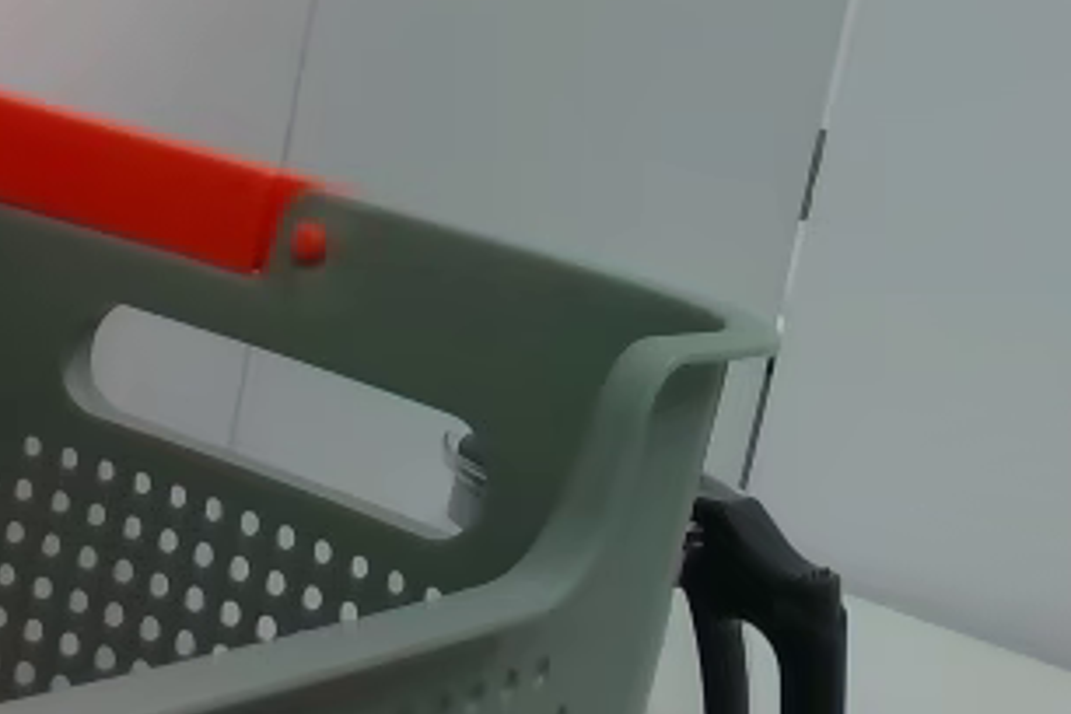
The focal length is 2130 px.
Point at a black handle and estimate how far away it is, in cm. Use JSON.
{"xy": [750, 575], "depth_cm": 55.6}
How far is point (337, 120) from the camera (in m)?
0.674
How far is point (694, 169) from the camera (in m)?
0.886
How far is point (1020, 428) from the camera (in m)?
0.949
